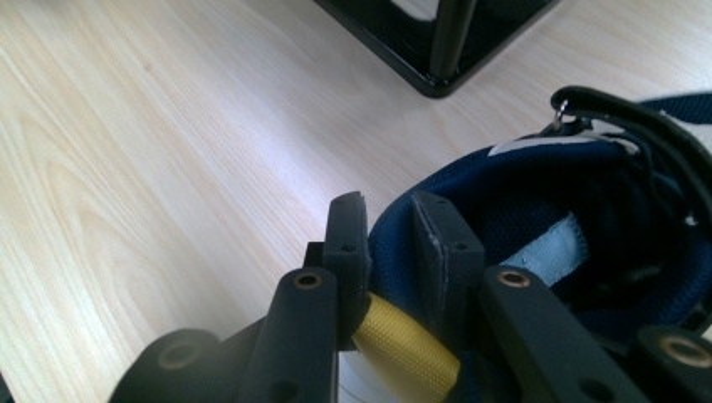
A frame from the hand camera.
What's farther from the viewpoint: the spot at (x=59, y=19) or the spot at (x=603, y=207)? The spot at (x=59, y=19)
i need the depth for the spot at (x=267, y=293) 18.5 centimetres
Looking at this photo, what's the depth of the spot at (x=457, y=103)? 21.0 centimetres
the depth at the spot at (x=351, y=123)? 21.1 centimetres
Quick one: depth of the spot at (x=49, y=78)? 23.6 centimetres
What distance separates the spot at (x=259, y=27) from the camera? 23.8 centimetres
how far is the spot at (x=49, y=78) from the spot at (x=267, y=293) in real life 20.7 centimetres
